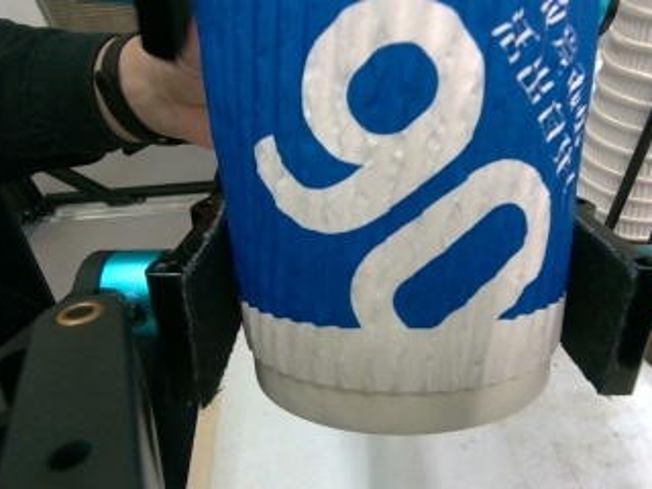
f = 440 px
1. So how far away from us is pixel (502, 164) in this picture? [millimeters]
63 millimeters
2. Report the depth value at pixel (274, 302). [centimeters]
7.8 centimeters
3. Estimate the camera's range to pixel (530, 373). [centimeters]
8.0 centimeters
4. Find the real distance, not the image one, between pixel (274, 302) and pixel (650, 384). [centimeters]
23.1 centimeters
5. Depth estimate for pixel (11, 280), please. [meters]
0.425 meters
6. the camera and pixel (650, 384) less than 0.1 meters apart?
no
